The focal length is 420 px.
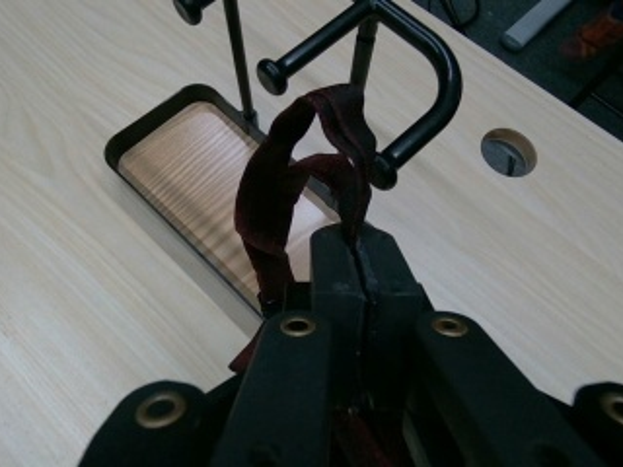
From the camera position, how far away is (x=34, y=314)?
0.29 meters

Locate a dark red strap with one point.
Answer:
(289, 185)

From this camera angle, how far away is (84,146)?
13.23 inches

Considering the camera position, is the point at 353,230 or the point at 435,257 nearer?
the point at 353,230

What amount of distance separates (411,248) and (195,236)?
0.16 metres

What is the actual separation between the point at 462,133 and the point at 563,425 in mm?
349

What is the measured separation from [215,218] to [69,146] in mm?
138

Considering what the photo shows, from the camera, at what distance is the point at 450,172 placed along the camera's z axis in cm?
35.1

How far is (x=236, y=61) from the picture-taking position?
26.5 cm

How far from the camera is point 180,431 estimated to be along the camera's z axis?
0.178 feet

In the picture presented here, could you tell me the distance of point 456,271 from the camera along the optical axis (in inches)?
12.56

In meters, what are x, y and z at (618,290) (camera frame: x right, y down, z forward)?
(0.234, 0.044, 0.321)

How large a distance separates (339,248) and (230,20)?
190 millimetres

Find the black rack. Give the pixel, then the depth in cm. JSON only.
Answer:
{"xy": [450, 82], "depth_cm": 13.7}

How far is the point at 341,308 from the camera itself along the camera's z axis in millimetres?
79

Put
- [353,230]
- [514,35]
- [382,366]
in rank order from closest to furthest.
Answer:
[382,366] < [353,230] < [514,35]

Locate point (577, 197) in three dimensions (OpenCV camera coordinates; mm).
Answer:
(221, -30, 350)

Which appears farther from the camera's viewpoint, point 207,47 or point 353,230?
point 207,47

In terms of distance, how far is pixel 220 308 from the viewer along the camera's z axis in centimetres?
29.6
